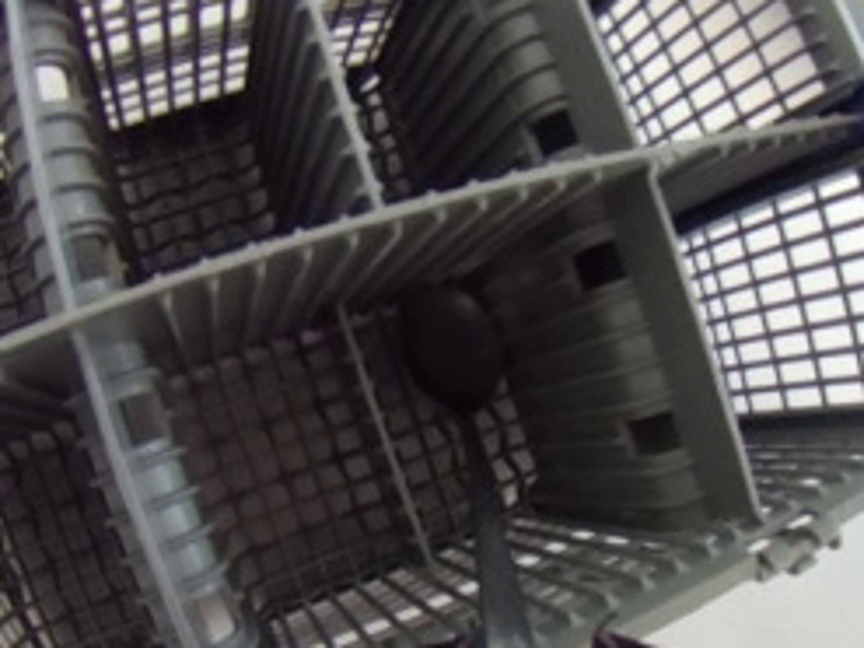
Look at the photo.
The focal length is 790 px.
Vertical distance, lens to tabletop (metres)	0.230
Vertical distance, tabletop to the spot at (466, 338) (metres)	0.034
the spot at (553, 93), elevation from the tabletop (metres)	0.093
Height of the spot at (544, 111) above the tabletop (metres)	0.090
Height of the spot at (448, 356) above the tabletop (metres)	0.031
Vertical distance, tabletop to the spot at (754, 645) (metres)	0.000
